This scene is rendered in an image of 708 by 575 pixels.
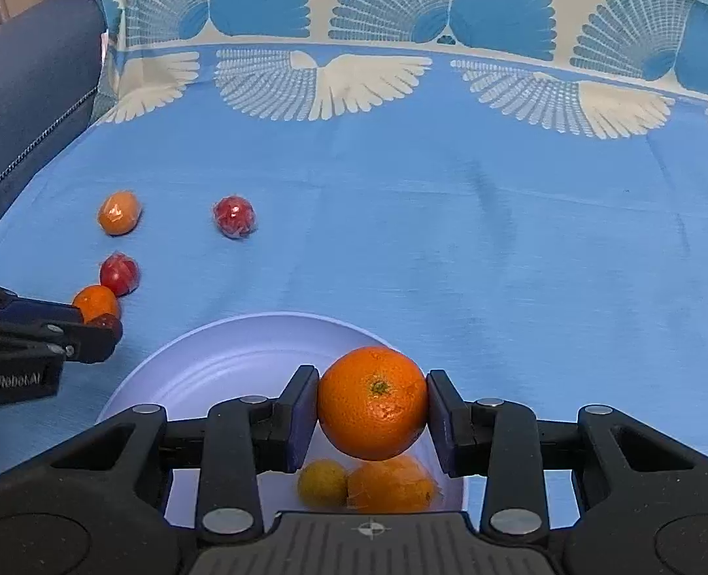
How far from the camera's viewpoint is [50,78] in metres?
0.47

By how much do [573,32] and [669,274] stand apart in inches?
14.06

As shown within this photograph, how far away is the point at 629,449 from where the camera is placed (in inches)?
3.05

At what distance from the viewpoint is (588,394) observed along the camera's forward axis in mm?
261

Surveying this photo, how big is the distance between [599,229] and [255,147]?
1.081ft

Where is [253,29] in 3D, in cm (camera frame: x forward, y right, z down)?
(56.1, -13.3, -33.1)

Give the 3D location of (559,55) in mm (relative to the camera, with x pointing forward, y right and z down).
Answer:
(522, 256, -288)

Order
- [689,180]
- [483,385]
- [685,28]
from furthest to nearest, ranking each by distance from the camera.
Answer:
[685,28] > [689,180] > [483,385]

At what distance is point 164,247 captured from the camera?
0.39 m

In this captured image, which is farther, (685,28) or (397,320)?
(685,28)

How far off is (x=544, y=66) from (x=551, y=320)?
392 millimetres

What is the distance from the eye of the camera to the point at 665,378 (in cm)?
25.9

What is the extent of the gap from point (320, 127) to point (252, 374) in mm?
292

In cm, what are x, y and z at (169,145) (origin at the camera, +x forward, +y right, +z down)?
(49.2, -20.3, -15.3)

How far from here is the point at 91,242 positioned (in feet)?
1.29

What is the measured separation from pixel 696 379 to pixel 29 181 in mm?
658

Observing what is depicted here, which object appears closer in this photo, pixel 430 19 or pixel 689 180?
pixel 689 180

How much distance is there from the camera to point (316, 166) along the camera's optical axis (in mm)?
438

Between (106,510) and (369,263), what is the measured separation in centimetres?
30.3

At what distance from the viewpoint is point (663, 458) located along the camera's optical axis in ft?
0.23

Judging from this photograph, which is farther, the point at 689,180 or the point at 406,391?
the point at 689,180

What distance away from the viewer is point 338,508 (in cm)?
22.0

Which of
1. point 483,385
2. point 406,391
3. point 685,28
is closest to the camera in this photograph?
point 406,391
